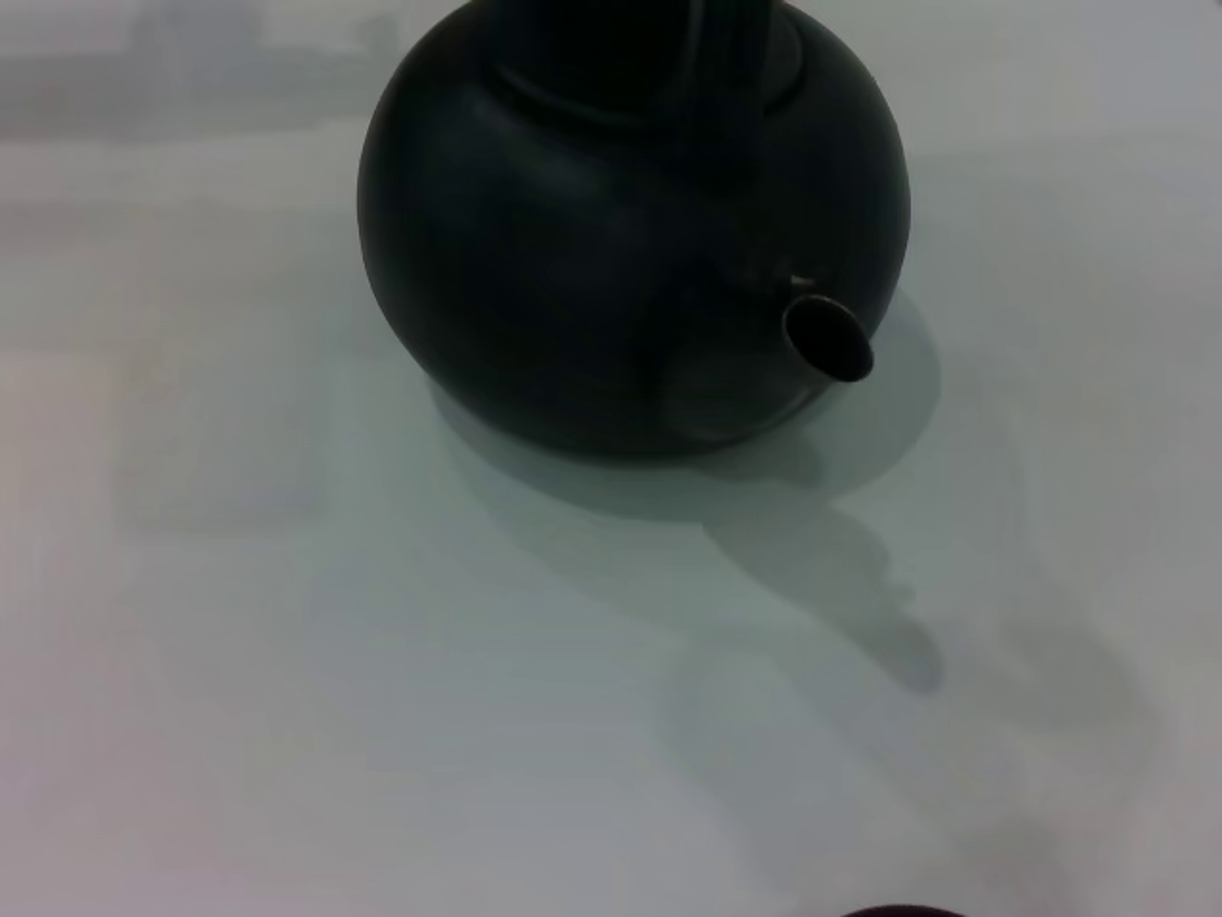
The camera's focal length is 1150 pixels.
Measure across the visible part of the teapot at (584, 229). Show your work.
Physical span ≈ 11.9 cm
Edges: (361, 229), (907, 229)
Span in pixels = 907 - 361 = 546 px
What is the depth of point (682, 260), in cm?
21.7
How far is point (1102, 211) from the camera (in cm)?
35.1
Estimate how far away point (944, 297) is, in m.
0.32
